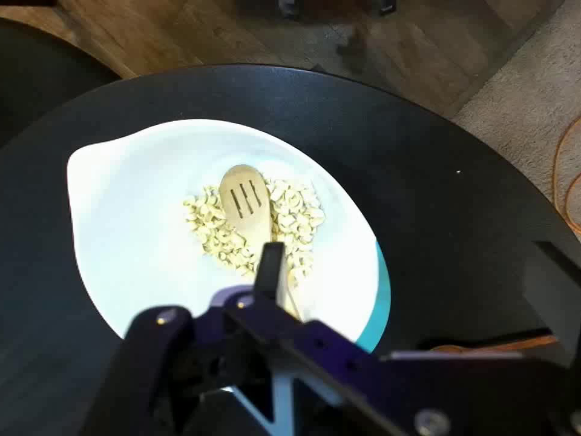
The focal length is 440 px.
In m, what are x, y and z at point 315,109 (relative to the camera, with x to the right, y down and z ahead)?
(0.030, -0.128, 0.521)

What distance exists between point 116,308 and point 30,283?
274mm

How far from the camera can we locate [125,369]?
9.3 centimetres

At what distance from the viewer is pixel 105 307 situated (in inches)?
18.57

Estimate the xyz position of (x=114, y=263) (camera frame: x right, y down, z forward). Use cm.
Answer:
(-18.7, 4.9, 49.0)

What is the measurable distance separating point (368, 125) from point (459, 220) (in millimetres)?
167

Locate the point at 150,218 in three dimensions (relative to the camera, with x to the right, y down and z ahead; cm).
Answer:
(-15.9, 0.0, 52.4)

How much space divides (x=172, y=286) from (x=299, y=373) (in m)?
0.50

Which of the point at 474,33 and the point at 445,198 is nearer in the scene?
the point at 445,198

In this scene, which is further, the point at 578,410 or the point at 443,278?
the point at 443,278

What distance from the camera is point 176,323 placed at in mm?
108

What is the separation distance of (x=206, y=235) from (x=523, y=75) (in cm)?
105.8

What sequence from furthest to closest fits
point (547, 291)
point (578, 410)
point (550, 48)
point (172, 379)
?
point (550, 48) > point (547, 291) > point (172, 379) > point (578, 410)

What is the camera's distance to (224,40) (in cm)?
127.8

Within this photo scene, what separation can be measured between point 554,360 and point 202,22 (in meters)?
1.18

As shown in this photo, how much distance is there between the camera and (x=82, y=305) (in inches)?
26.67

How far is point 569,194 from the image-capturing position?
1272mm

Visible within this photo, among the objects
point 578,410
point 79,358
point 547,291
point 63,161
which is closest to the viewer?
point 578,410

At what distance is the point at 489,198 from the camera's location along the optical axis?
52.6 centimetres

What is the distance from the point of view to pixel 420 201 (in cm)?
54.1

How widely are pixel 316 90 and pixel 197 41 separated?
2.967 ft

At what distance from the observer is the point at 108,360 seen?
0.71m

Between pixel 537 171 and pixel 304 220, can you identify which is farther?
pixel 537 171
